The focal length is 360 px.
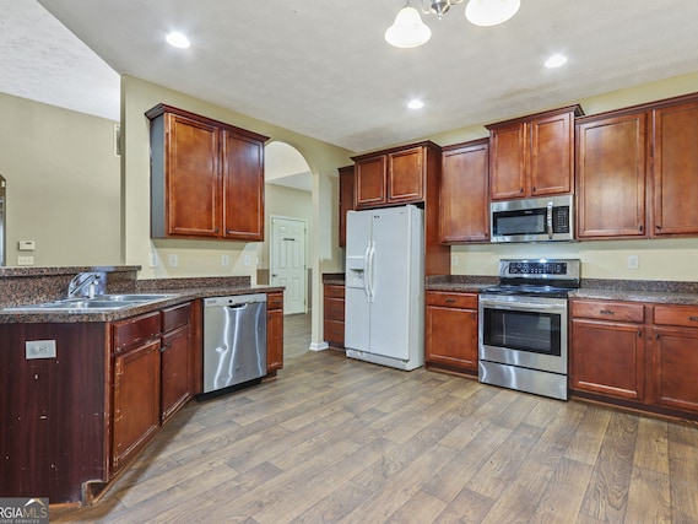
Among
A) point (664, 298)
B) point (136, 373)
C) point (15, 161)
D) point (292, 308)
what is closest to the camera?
point (136, 373)

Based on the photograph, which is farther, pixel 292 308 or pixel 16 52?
pixel 292 308

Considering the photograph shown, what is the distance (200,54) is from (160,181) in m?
1.06

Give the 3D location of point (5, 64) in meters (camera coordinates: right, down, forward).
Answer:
(-3.12, -1.80, 3.45)

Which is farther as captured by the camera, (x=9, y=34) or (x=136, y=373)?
(x=9, y=34)

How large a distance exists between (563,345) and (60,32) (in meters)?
4.71

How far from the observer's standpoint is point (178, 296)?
2.66 m

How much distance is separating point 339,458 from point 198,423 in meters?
1.12

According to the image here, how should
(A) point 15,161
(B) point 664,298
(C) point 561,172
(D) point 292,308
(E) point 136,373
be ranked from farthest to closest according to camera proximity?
1. (D) point 292,308
2. (A) point 15,161
3. (C) point 561,172
4. (B) point 664,298
5. (E) point 136,373

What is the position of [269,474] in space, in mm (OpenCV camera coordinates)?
(-431, 1157, 2008)

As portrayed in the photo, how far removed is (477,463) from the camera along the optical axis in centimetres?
209

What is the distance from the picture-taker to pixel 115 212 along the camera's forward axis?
491 centimetres

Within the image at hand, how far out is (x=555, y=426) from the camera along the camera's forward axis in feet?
8.33

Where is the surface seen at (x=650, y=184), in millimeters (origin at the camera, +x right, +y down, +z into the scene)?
(2453, -627, 2864)

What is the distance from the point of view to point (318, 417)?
2.71 metres

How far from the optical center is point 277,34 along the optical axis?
8.29ft

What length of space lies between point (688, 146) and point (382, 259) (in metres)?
2.74

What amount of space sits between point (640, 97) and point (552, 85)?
2.54ft

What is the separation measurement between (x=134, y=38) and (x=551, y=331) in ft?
12.8

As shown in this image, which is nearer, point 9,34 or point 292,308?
point 9,34

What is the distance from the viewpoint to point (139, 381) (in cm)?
213

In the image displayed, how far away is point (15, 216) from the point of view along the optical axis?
4.18 metres

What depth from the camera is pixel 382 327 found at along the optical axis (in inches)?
158
